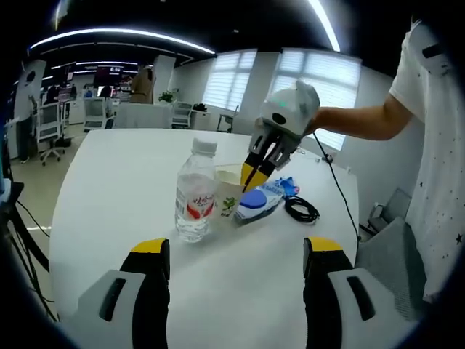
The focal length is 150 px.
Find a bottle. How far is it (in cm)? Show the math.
Position in the image: (196, 188)
Endpoints: (176, 188), (214, 192)
Size in the image = sqrt((214 - 176)^2 + (192 - 188)^2) = 38 px
True size ≈ 5.4 cm
Distance = focal length * true size / size in the image = 150 * 5.4 / 38 = 21.3 cm
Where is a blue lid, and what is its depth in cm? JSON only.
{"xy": [254, 199], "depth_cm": 41.1}
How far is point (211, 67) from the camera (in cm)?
395.1
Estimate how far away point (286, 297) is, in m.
0.17
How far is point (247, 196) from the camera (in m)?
0.42
